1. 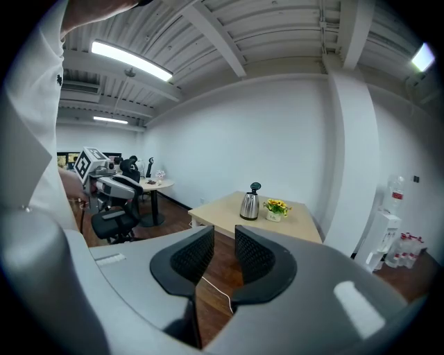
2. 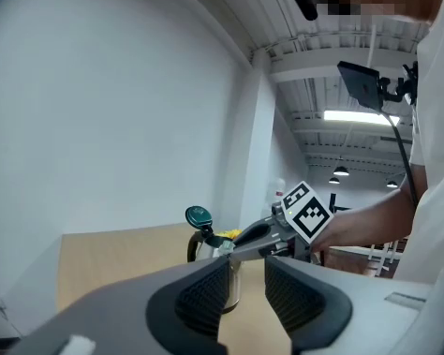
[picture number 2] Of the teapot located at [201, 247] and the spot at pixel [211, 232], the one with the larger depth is the spot at pixel [211, 232].
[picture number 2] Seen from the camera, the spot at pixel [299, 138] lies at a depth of 3.93 meters.
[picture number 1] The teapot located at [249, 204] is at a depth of 0.77 meters.
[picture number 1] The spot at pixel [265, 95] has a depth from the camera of 1.32 meters.
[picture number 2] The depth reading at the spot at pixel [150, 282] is 0.07 meters.
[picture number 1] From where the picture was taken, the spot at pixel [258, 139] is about 1.46 meters away.
